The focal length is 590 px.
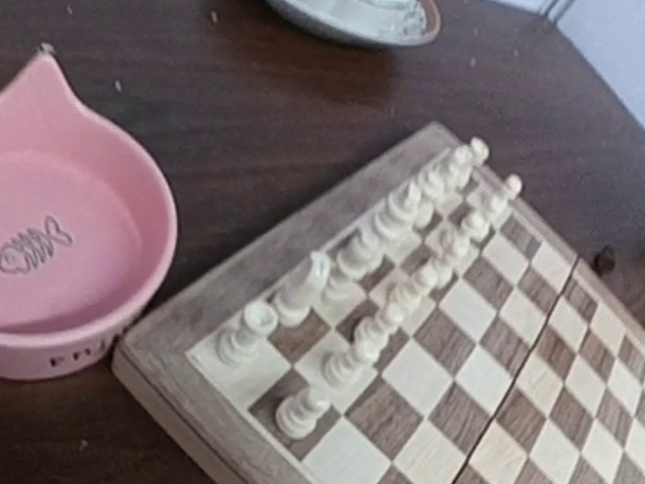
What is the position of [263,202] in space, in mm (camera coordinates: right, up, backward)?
(-33, 22, -330)

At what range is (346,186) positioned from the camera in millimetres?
331

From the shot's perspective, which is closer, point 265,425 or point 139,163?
point 265,425

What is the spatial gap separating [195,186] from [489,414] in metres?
0.195

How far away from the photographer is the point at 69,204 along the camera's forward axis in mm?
261

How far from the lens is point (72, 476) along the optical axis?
20.2 cm

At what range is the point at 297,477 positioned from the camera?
0.709 ft

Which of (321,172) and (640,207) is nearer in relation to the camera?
(321,172)

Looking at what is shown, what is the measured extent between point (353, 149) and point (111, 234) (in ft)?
0.618

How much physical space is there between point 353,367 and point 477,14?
57.6 cm

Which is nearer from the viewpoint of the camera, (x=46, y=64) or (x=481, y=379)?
(x=46, y=64)

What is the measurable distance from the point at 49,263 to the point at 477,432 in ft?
0.695

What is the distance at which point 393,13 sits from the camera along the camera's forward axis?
0.449 meters

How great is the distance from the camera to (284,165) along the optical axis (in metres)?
0.356

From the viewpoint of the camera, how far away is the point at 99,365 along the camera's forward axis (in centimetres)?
23.3

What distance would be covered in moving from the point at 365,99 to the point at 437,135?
6.8 cm

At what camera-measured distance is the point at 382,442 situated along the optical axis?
0.793 feet

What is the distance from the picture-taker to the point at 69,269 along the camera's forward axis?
24.1cm

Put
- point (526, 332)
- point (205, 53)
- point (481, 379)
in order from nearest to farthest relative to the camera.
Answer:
point (481, 379) < point (526, 332) < point (205, 53)

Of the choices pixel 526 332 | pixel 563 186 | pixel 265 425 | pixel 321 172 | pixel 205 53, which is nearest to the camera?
pixel 265 425

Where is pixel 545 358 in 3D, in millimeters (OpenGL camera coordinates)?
(129, -66, -320)

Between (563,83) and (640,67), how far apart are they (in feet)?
0.743

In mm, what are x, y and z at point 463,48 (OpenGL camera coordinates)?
(148, 203, -587)
